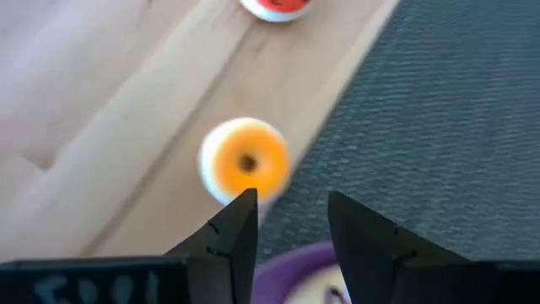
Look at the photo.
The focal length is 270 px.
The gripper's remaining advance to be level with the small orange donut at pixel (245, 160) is 4.5cm.
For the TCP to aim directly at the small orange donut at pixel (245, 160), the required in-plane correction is 2.5cm left and 0.0cm up.
